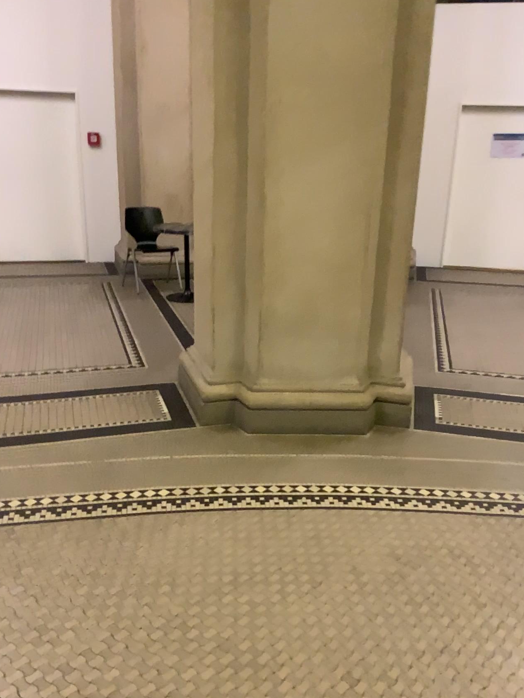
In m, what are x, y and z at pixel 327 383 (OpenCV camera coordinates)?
(0.36, 0.19, 3.58)

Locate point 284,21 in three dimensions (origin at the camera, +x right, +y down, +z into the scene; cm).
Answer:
(10, -151, 303)

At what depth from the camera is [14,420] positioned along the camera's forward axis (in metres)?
3.58

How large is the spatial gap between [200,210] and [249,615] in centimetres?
232

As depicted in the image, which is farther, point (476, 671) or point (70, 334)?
point (70, 334)

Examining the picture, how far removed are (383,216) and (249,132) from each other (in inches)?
31.3

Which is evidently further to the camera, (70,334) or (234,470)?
(70,334)

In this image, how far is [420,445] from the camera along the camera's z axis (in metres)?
3.47

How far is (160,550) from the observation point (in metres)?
2.51

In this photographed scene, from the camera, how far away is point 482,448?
3.45 meters

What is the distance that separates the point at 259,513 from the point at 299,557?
1.16 ft

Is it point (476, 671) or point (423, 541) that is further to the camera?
point (423, 541)

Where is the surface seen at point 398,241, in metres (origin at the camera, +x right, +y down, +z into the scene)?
(0.71, -0.56, 3.42)

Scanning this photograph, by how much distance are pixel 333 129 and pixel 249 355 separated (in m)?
1.24

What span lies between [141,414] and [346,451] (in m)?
1.19

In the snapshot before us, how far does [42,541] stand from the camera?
101 inches

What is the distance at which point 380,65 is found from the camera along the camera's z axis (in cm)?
312

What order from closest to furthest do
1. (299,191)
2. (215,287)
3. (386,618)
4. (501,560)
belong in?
(386,618) < (501,560) < (299,191) < (215,287)

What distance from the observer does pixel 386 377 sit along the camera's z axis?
12.2ft

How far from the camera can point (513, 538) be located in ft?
8.66

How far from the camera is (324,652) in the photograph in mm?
2010

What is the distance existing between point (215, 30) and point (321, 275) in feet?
4.30

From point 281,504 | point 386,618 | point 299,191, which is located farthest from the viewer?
point 299,191
